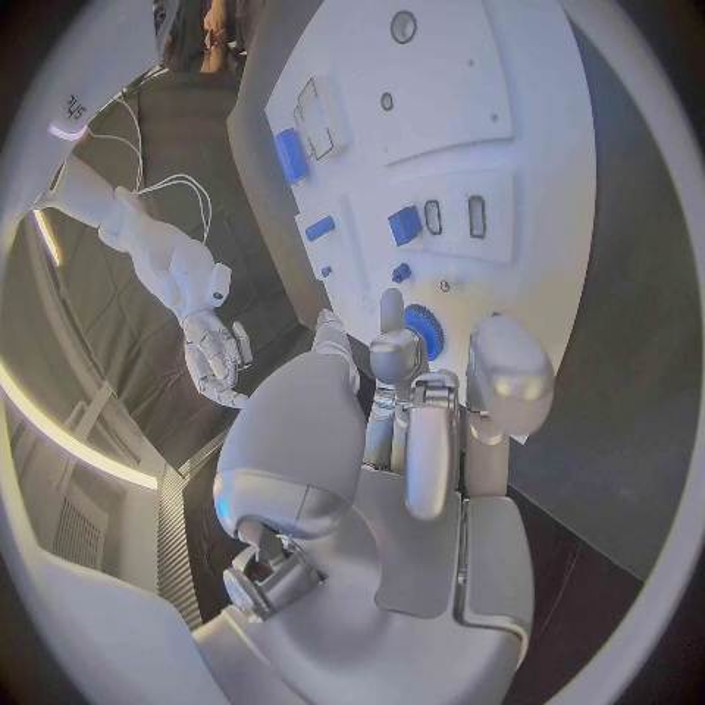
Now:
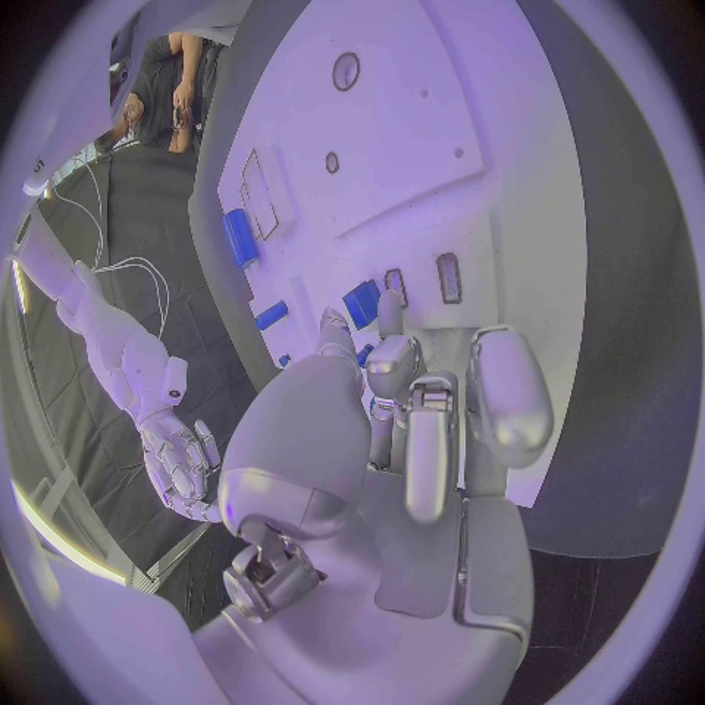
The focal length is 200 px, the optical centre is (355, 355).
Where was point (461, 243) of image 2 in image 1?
[489, 190]
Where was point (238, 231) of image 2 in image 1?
[290, 150]
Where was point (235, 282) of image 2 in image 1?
[280, 197]
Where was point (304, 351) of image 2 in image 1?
[346, 263]
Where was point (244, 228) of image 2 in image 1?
[296, 147]
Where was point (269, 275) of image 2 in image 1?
[317, 192]
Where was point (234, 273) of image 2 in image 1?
[279, 190]
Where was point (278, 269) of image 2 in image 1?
[327, 187]
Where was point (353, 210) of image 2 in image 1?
[402, 146]
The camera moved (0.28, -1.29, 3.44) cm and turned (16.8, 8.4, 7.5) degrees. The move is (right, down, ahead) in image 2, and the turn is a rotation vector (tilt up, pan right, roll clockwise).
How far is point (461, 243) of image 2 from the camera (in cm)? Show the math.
Same point in image 1: (489, 190)
Lens distortion: too large to triangulate
Depth ≈ 9.1 cm
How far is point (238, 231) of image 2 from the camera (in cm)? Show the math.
Same point in image 1: (290, 150)
Lens distortion: too large to triangulate
Depth ≈ 20.7 cm
